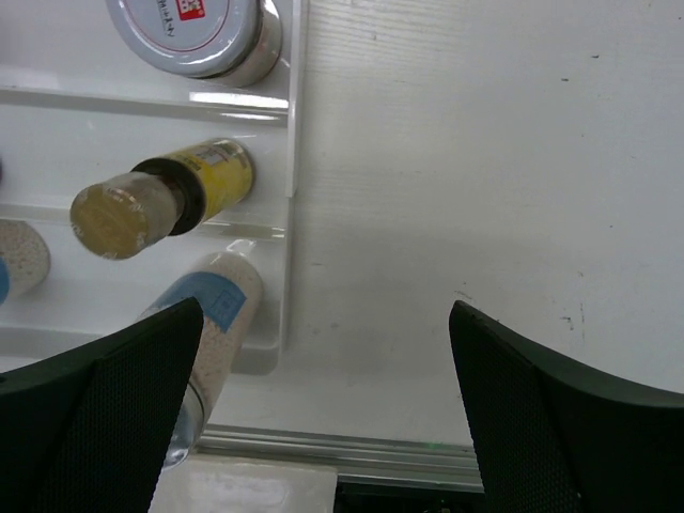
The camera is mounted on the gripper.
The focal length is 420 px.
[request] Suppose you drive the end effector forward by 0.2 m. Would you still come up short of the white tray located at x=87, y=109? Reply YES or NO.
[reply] NO
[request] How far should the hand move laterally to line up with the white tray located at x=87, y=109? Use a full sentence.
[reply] The TCP must translate sideways to align with the white tray located at x=87, y=109, by 0.166 m to the left.
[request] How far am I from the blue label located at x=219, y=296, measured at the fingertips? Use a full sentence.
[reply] The separation between the fingertips and the blue label located at x=219, y=296 measures 0.119 m.
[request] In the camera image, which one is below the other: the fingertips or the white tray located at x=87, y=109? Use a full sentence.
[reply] In the camera image, the fingertips are below the white tray located at x=87, y=109.
